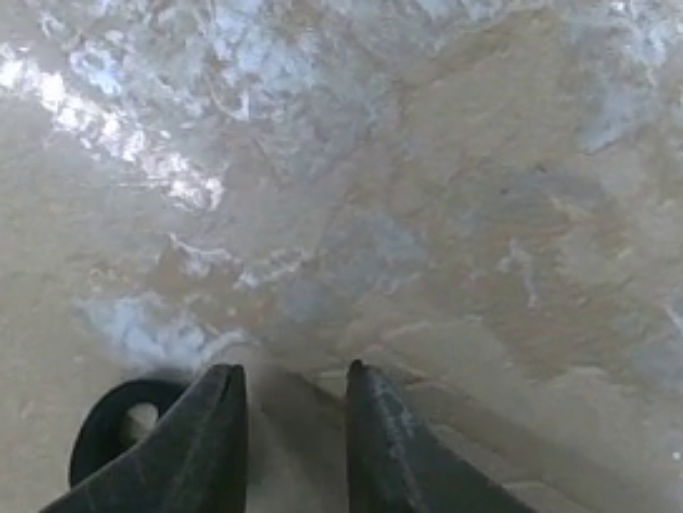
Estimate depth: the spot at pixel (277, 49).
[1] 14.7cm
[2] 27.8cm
[1]
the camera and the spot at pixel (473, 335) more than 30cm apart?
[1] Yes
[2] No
[2]
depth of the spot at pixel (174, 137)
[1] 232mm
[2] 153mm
[2]
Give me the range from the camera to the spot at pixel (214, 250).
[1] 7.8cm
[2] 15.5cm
[2]
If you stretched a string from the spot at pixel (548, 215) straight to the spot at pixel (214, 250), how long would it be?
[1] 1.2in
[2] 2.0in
[2]
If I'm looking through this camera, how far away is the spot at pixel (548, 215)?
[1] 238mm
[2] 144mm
[2]
